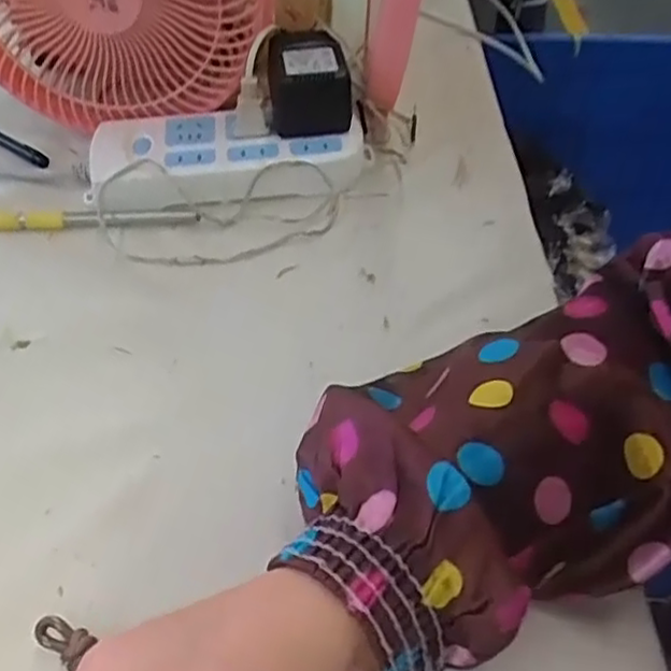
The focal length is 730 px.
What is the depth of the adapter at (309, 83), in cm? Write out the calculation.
Endpoints: (310, 29), (310, 137)
Physical size ≈ 7.4 cm
Size in pixels = 137 - 29 = 108 px
Depth = focal length * physical size / size in pixels = 730 * 7.4 / 108 = 50.0 cm
